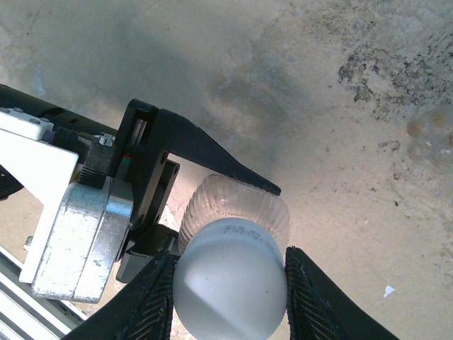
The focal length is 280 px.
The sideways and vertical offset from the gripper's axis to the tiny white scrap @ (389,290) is 17 centimetres right and 17 centimetres down.
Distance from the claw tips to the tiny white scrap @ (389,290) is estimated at 27 centimetres.
